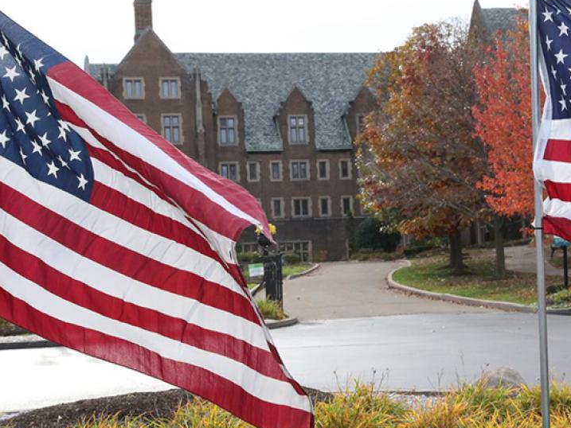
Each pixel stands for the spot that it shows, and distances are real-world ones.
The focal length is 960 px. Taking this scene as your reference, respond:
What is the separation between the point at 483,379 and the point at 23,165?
4.65 meters

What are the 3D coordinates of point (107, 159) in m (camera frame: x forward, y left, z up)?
(5.23, 0.96, 0.29)

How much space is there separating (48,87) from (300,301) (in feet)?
72.3

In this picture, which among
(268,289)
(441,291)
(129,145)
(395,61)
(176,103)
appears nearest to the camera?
(129,145)

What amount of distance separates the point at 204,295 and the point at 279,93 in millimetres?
60172

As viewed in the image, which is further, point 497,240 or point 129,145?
point 497,240

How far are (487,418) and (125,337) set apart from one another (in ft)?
12.0

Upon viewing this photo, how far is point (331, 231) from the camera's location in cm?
6147

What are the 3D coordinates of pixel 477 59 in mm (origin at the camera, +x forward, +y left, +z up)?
(31250, -6362, 5144)

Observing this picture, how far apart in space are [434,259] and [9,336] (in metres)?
29.2

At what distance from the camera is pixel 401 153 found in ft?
105

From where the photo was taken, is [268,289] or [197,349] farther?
[268,289]

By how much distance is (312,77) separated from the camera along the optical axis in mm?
66120

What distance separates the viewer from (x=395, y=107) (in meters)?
33.7

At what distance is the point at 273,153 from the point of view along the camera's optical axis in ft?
202

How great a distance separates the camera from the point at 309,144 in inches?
2453

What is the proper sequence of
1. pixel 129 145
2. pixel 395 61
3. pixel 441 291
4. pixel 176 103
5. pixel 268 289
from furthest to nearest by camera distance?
1. pixel 176 103
2. pixel 395 61
3. pixel 441 291
4. pixel 268 289
5. pixel 129 145

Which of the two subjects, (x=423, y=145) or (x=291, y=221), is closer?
(x=423, y=145)

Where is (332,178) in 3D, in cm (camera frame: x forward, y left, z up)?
(6229, -307, 231)

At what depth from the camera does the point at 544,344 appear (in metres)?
5.27

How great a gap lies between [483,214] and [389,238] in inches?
1026

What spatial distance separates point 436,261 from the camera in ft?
140

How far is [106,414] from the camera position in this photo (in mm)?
8050
